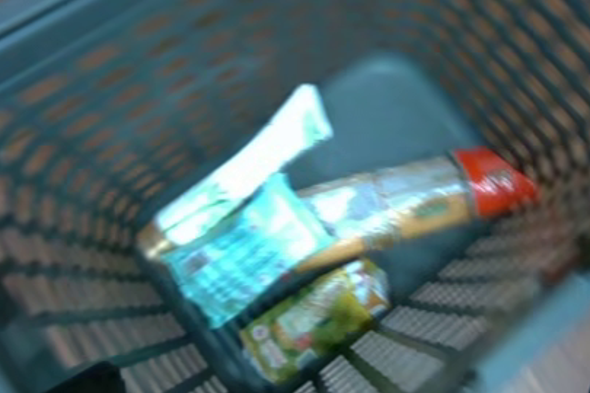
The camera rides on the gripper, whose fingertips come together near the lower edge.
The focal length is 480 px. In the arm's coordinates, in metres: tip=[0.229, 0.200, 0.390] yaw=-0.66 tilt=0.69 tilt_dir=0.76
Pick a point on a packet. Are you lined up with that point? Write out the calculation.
Packet: pixel (306, 325)
Where the gripper would land, going straight down: (301, 342)
Gap right in the image: about 0.003 m
Gap up in the image: about 0.015 m
Image right, in the arm's axes = (cos(yaw), sin(yaw)) = (cos(-0.66), sin(-0.66)) = (0.790, -0.613)
Image up, in the arm's axes = (-sin(yaw), cos(yaw)) = (0.613, 0.790)
Move = gap right * image right + gap up * image up = 0.003 * (0.790, -0.613) + 0.015 * (0.613, 0.790) = (0.012, 0.010) m
New position = tip + move = (0.229, 0.200) + (0.012, 0.010) = (0.241, 0.210) m
Length of the move = sqrt(0.012^2 + 0.010^2) = 0.016 m
Lined up (within 0.02 m)? 0.016 < 0.02, so yes
